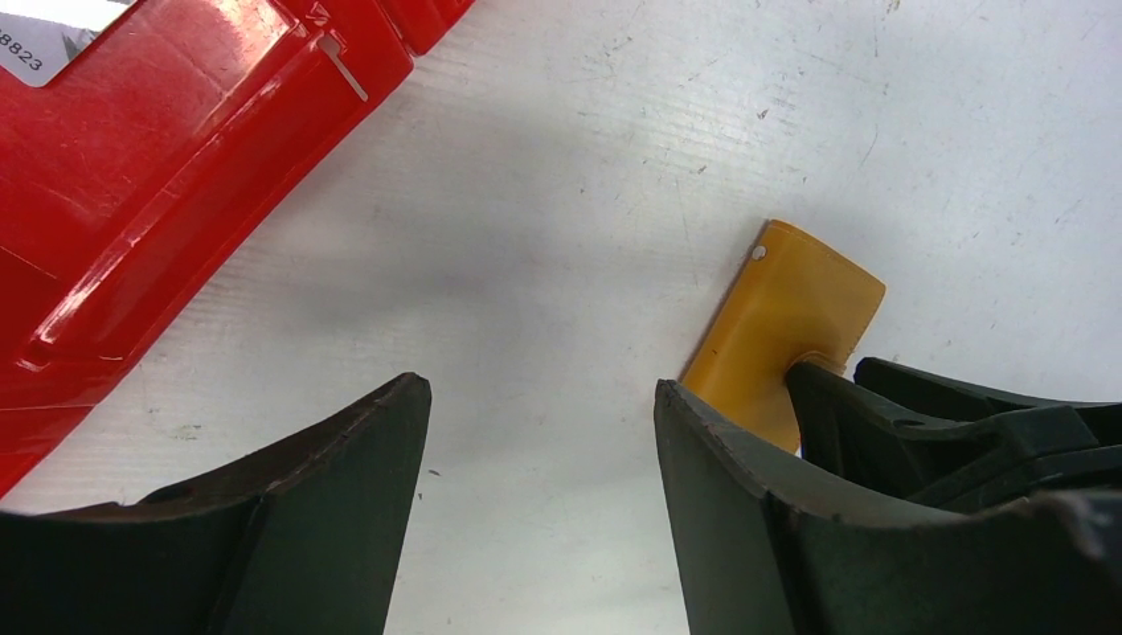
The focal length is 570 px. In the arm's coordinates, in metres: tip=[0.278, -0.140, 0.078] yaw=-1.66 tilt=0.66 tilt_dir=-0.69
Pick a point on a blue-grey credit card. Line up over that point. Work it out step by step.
Blue-grey credit card: at (60, 39)
Going straight down, the gripper lands at: (468, 307)
Offset right in the picture: about -0.100 m
Offset up in the picture: about 0.084 m
Picture right, in the arm's axes = (cos(yaw), sin(yaw)) = (cos(-1.66), sin(-1.66)) = (-0.089, -0.996)
Picture up, in the arm's axes = (-sin(yaw), cos(yaw)) = (0.996, -0.089)
Move = offset right * picture right + offset up * picture up = -0.100 * (-0.089, -0.996) + 0.084 * (0.996, -0.089) = (0.093, 0.092) m
New position = tip + move = (0.278, -0.140) + (0.093, 0.092) = (0.371, -0.048) m
Length of the move = sqrt(0.093^2 + 0.092^2) = 0.131 m
Lined up to begin with (within 0.02 m)? 0.131 >= 0.02, so no
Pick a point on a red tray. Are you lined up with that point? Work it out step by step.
Red tray: at (126, 241)
Going straight down, the gripper lands at: (468, 307)
Offset right in the picture: about -0.087 m
Offset up in the picture: about 0.041 m
Picture right, in the arm's axes = (cos(yaw), sin(yaw)) = (cos(-1.66), sin(-1.66)) = (-0.089, -0.996)
Picture up, in the arm's axes = (-sin(yaw), cos(yaw)) = (0.996, -0.089)
Move = offset right * picture right + offset up * picture up = -0.087 * (-0.089, -0.996) + 0.041 * (0.996, -0.089) = (0.049, 0.083) m
New position = tip + move = (0.278, -0.140) + (0.049, 0.083) = (0.327, -0.057) m
Length of the move = sqrt(0.049^2 + 0.083^2) = 0.096 m
Lined up (within 0.02 m)? 0.096 >= 0.02, so no
